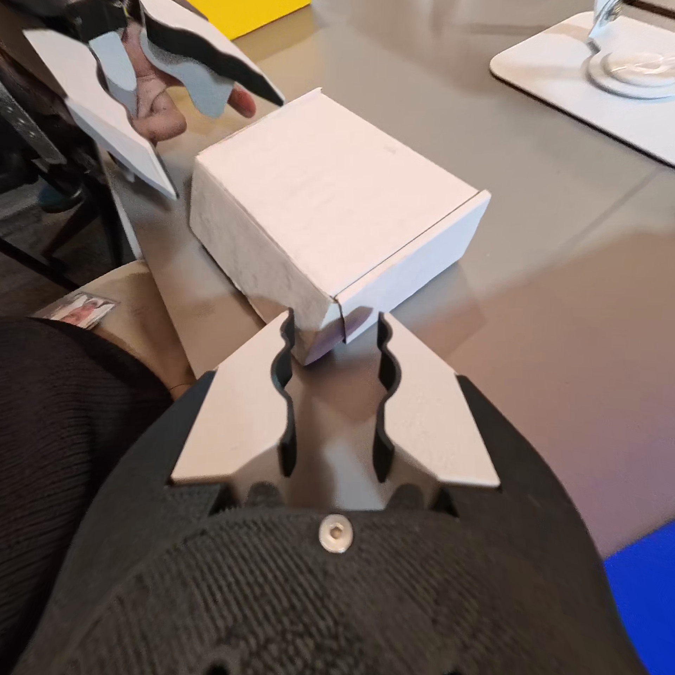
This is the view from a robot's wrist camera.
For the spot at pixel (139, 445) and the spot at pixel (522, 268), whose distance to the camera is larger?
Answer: the spot at pixel (522, 268)
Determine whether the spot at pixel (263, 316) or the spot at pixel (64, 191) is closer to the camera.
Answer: the spot at pixel (263, 316)
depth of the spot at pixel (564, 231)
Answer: 0.204 metres
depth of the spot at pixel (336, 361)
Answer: 0.179 metres
